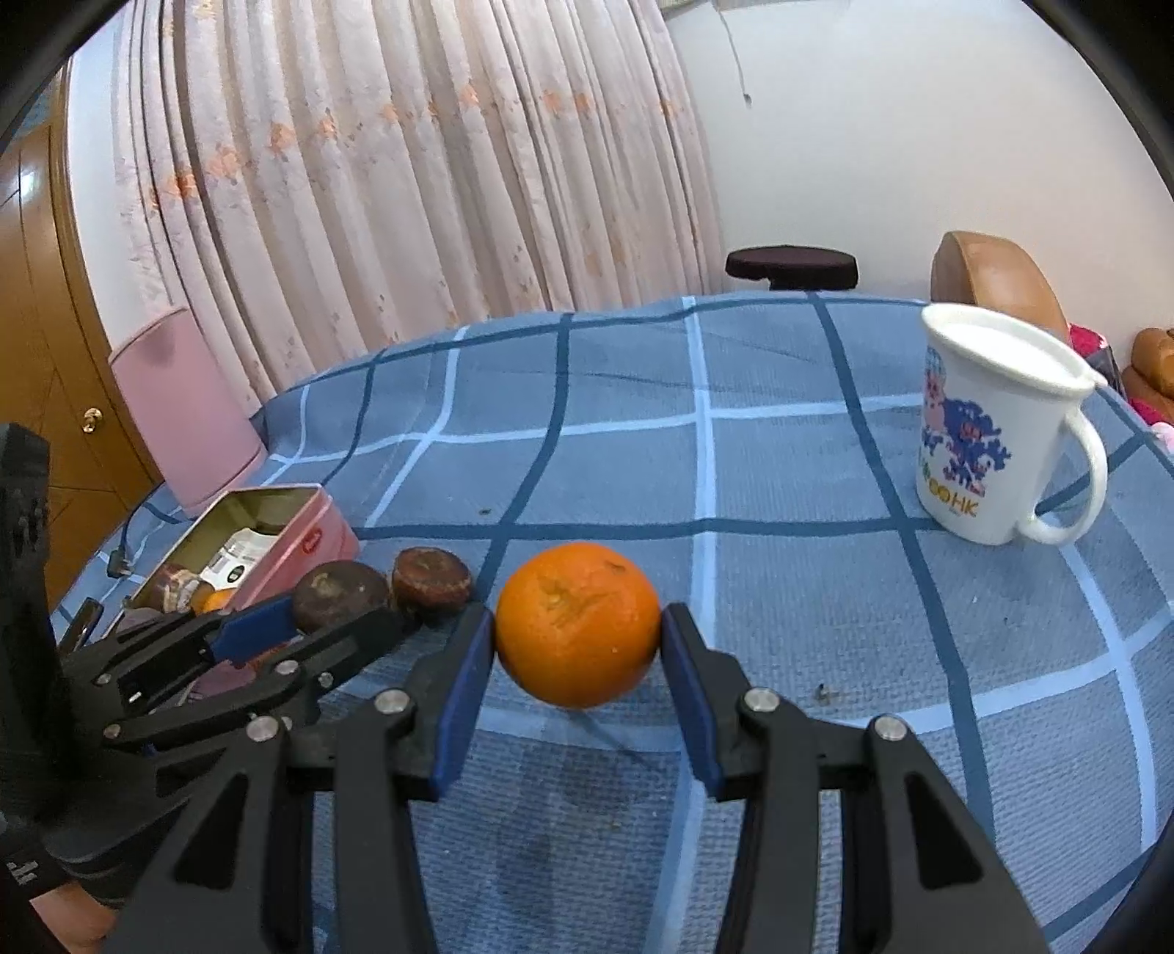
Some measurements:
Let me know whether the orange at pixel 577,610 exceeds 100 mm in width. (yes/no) No
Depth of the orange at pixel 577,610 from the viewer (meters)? Approximately 0.105 m
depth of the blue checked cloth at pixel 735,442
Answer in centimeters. Approximately 25.2 cm
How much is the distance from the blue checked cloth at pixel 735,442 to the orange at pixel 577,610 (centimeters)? Approximately 18.5 cm
